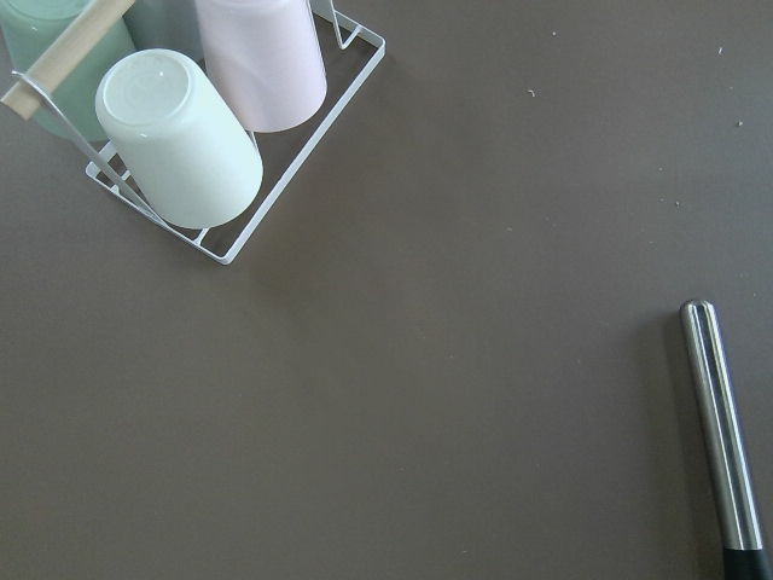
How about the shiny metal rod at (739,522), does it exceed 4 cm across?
No
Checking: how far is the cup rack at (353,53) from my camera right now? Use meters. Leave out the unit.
0.477
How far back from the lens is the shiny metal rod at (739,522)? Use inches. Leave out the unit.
14.8
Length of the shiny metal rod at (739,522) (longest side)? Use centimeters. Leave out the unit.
17.2
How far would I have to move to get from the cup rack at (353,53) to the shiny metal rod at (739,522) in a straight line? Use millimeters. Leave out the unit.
458
